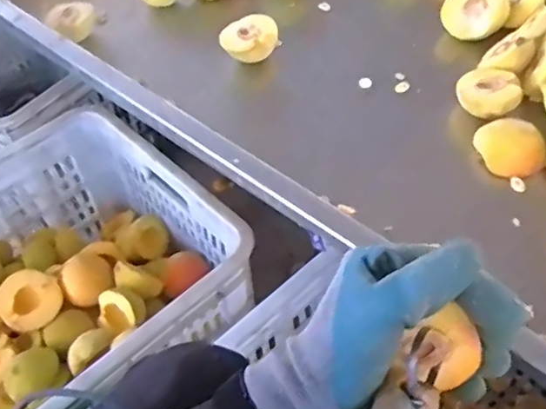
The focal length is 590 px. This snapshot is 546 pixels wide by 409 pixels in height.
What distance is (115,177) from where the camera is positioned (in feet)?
3.197

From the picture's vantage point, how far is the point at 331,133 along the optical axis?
1.880 feet

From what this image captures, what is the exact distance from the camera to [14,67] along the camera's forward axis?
1.209 meters

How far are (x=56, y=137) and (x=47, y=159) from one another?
33 millimetres

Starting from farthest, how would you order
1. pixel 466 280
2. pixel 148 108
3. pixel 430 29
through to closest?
pixel 430 29 → pixel 148 108 → pixel 466 280

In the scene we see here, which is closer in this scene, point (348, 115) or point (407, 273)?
point (407, 273)

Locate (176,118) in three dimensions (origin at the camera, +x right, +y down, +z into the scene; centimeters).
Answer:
(-8.9, -7.9, 54.6)

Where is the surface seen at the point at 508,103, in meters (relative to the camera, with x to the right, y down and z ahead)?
(0.214, -0.092, 0.536)

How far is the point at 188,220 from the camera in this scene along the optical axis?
30.41 inches

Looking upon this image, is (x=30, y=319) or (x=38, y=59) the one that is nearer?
(x=30, y=319)

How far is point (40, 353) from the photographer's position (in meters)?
0.704

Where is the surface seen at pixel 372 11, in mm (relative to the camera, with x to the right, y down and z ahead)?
(118, -228, 700)

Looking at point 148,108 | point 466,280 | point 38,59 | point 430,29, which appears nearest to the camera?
point 466,280

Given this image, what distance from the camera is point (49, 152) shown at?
815mm

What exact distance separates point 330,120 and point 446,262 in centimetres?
30.5

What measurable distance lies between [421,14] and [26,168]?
1.776 feet

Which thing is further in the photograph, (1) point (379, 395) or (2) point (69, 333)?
(2) point (69, 333)

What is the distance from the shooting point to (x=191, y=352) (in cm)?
42.6

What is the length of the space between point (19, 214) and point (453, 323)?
26.91 inches

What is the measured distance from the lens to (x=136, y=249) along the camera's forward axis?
2.706ft

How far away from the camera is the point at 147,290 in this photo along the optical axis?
0.739 meters

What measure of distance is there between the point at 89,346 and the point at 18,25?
1.203ft

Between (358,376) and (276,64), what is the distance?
41.4 centimetres
